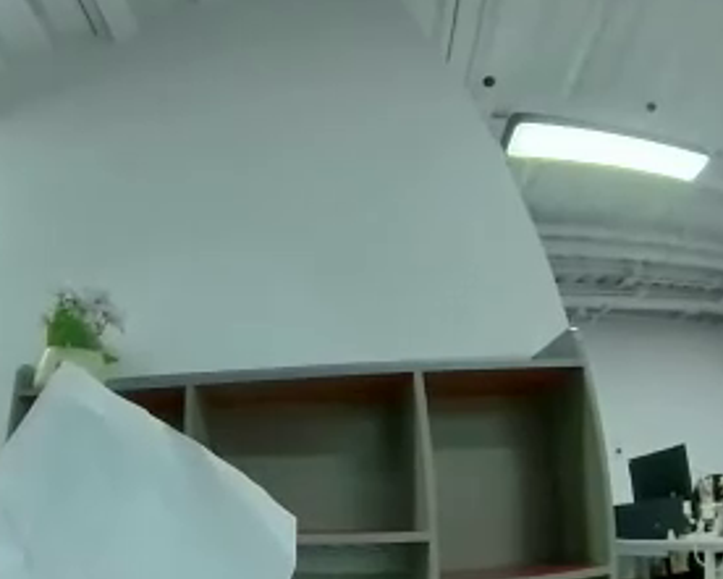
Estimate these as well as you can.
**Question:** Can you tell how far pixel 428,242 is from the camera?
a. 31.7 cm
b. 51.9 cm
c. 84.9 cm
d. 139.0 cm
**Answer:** c

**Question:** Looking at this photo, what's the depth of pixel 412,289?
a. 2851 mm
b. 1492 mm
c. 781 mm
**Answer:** c

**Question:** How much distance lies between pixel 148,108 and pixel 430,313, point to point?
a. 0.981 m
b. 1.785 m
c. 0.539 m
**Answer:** a

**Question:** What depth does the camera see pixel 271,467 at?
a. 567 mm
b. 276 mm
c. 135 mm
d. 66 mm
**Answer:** a

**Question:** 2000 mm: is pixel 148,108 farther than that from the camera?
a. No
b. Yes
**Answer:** a

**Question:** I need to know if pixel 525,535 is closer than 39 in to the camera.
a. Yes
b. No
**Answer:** a

